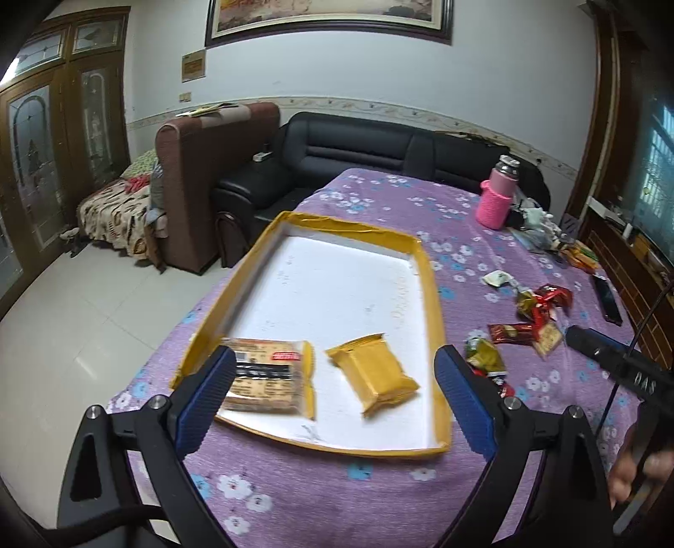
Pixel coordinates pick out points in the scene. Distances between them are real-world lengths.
Input: How far from the spot at pixel (x=382, y=467) is the spot at pixel (x=241, y=102)?
Output: 222.9 cm
Input: How far from the spot at pixel (x=283, y=423) is the spot at pixel (x=528, y=335)?
Output: 32.7 cm
Input: How far from the spot at pixel (x=487, y=316) is the spot at pixel (x=520, y=133)?
Output: 173.0 cm
Input: Guess how far the spot at pixel (x=528, y=335) is from the lens.
Output: 27.9 cm
Input: How far is the spot at pixel (x=382, y=467) from me, looking through this camera?
Output: 16.8 cm
